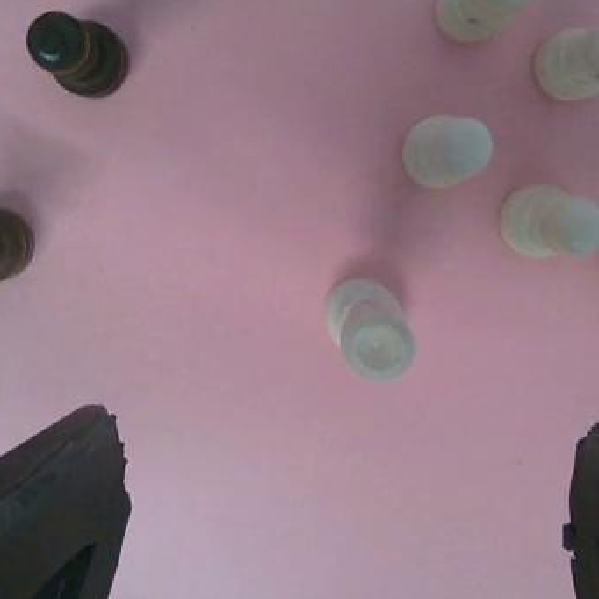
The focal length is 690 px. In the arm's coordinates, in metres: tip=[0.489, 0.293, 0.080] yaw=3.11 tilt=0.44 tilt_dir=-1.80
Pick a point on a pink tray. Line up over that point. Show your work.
Pink tray: at (313, 497)
Spot straight below the gripper: (331, 356)
Gap right in the image ≈ -0.004 m
Gap up in the image ≈ -0.033 m
Image right, in the arm's axes = (cos(yaw), sin(yaw)) = (cos(3.11), sin(3.11)) = (-1.000, 0.032)
Image up, in the arm's axes = (-sin(yaw), cos(yaw)) = (-0.032, -1.000)
Move = gap right × image right + gap up × image up = -0.004 × (-1.000, 0.032) + (-0.033) × (-0.032, -1.000) = (0.005, 0.033) m
Goal = tip + move = (0.489, 0.293) + (0.005, 0.033) = (0.494, 0.326) m
Length of the move = √(0.005² + 0.033²) = 0.033 m
Lined up before the move (within 0.02 m)? 0.033 ≥ 0.02, so no
